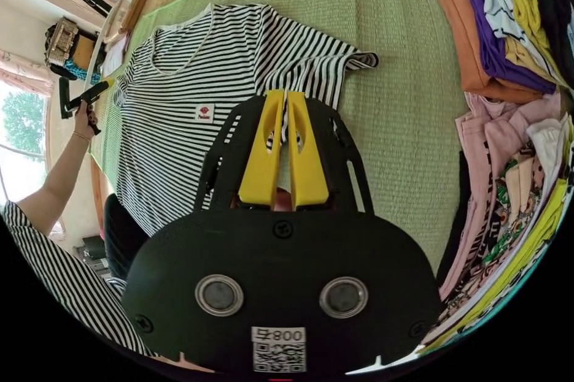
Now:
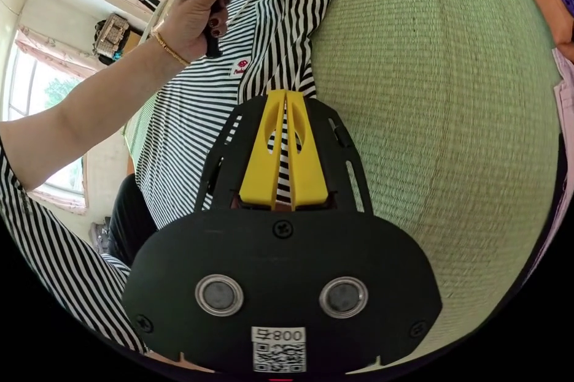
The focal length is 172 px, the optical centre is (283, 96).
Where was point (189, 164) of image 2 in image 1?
[172, 174]
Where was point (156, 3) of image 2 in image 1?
[108, 9]
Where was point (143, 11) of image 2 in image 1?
[92, 13]
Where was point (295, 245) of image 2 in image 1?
on the gripper
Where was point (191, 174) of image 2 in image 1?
[176, 182]
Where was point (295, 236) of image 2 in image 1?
on the gripper
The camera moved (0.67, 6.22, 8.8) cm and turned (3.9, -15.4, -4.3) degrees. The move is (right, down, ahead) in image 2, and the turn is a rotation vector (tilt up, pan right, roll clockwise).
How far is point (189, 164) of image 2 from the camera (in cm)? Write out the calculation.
In image 1: (172, 174)
Lens distortion: too large to triangulate
Depth by eye ~ 32.0 cm
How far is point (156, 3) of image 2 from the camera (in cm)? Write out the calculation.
In image 1: (108, 9)
Lens distortion: too large to triangulate
Depth by eye ~ 105.9 cm
